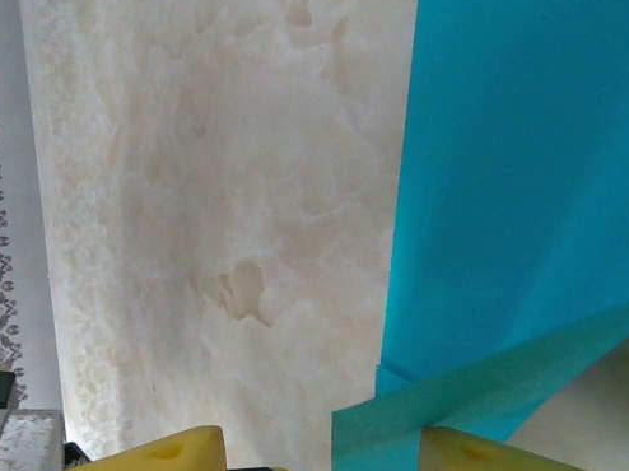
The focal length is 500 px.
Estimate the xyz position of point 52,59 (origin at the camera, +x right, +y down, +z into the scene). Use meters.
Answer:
(-0.250, -0.168, 0.487)

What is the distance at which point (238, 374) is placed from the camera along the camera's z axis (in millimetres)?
226

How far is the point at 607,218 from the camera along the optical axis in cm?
9.4

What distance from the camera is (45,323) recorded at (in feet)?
2.223

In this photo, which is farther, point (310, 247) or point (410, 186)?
point (310, 247)

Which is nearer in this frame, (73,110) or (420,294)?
(420,294)

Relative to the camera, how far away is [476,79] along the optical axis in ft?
0.377

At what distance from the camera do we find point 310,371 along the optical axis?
179 mm

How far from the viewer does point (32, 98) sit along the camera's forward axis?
0.601m

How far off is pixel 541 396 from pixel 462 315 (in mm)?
28

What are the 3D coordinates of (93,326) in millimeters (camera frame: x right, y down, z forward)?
(-202, 83, 455)

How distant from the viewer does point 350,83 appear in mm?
150

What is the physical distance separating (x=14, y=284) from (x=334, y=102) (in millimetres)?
651

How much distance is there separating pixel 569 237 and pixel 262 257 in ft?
0.402

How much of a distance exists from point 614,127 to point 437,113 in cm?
4.2

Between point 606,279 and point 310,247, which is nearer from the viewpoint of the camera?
point 606,279

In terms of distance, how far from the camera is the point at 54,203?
1.798 ft

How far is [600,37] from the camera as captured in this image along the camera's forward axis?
93 mm

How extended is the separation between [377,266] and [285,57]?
81mm

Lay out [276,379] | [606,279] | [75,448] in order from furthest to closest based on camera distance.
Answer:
[276,379] > [75,448] > [606,279]

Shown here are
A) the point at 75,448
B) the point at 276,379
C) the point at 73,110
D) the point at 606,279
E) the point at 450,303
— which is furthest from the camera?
the point at 73,110

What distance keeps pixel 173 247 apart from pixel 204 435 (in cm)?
20.5

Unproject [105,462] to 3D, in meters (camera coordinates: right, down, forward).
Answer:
(-0.031, 0.034, 0.073)
